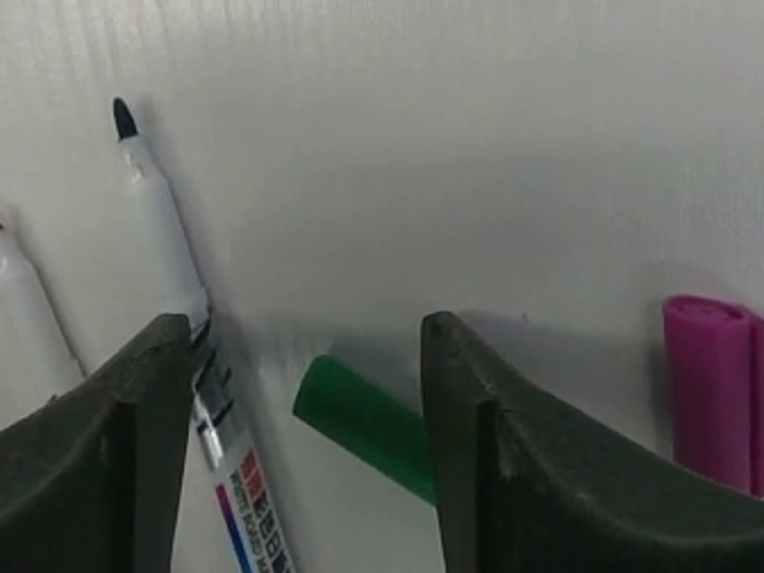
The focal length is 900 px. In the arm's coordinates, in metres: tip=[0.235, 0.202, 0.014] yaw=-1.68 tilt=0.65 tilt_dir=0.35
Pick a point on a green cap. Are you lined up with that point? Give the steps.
Green cap: pixel (337, 403)
Where the gripper would land if lowered vertically: (320, 319)
Offset right in the image ≈ 0.004 m
Offset up in the image ≈ -0.014 m
Image right, in the arm's axes = (cos(yaw), sin(yaw)) = (cos(-1.68), sin(-1.68)) = (-0.109, -0.994)
Image up, in the arm's axes = (-sin(yaw), cos(yaw)) = (0.994, -0.109)
Move = offset right × image right + offset up × image up = 0.004 × (-0.109, -0.994) + (-0.014) × (0.994, -0.109) = (-0.014, -0.002) m
Target = tip + move = (0.235, 0.202) + (-0.014, -0.002) = (0.221, 0.200) m
Distance to move = √((-0.014)² + (-0.002)²) = 0.014 m
Lined up (within 0.02 m)? 0.014 < 0.02, so yes
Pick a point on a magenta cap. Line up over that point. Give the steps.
Magenta cap: pixel (717, 342)
Where the gripper would land if lowered vertically: (320, 319)
Offset right in the image ≈ 0.063 m
Offset up in the image ≈ 0.008 m (as if seen from straight overhead; perspective puts the point's pixel below the landing spot)
Image right, in the arm's axes = (cos(yaw), sin(yaw)) = (cos(-1.68), sin(-1.68)) = (-0.109, -0.994)
Image up, in the arm's axes = (-sin(yaw), cos(yaw)) = (0.994, -0.109)
Move = offset right × image right + offset up × image up = 0.063 × (-0.109, -0.994) + 0.008 × (0.994, -0.109) = (0.001, -0.063) m
Target = tip + move = (0.235, 0.202) + (0.001, -0.063) = (0.236, 0.139) m
Distance to move = √(0.001² + (-0.063)²) = 0.063 m
Lined up before the move (within 0.02 m)? 0.063 ≥ 0.02, so no
